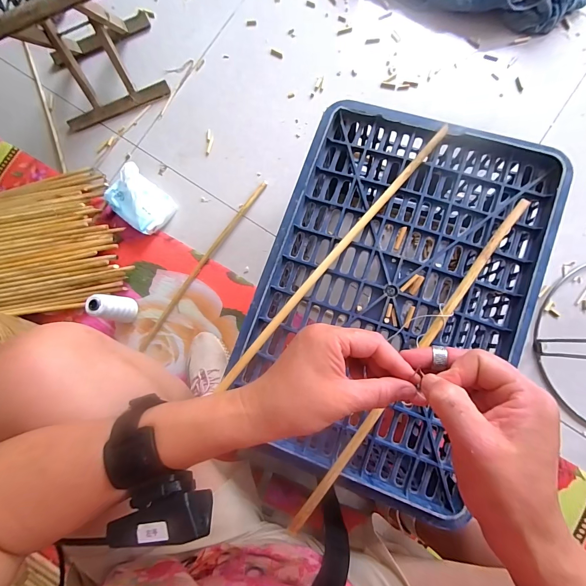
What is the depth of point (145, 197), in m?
0.696
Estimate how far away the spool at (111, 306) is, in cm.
67.2
